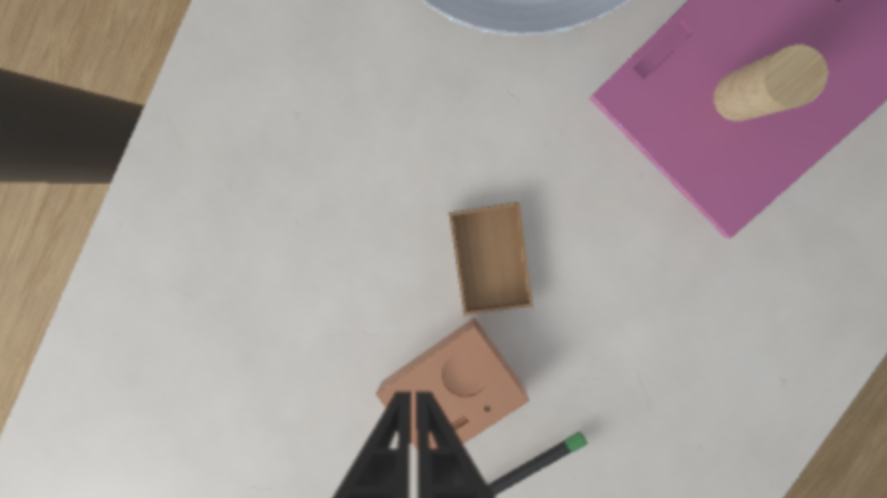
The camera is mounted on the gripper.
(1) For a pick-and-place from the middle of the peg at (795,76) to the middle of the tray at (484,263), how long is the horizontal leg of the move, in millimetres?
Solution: approximately 187 mm
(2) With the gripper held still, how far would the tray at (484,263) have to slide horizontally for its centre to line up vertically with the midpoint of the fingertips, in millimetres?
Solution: approximately 26 mm
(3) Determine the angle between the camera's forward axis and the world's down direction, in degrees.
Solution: approximately 6 degrees
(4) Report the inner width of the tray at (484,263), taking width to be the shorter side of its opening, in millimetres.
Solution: approximately 43 mm
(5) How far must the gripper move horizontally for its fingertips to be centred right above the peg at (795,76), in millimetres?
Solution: approximately 209 mm
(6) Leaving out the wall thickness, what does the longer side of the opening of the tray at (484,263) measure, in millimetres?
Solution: approximately 67 mm
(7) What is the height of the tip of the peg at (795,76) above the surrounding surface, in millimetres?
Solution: approximately 64 mm
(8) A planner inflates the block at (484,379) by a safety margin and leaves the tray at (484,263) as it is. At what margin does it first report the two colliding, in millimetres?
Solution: approximately 5 mm
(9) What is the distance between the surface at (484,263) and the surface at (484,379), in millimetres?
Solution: approximately 79 mm
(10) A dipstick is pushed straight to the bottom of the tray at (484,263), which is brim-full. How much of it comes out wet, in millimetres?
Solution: approximately 10 mm
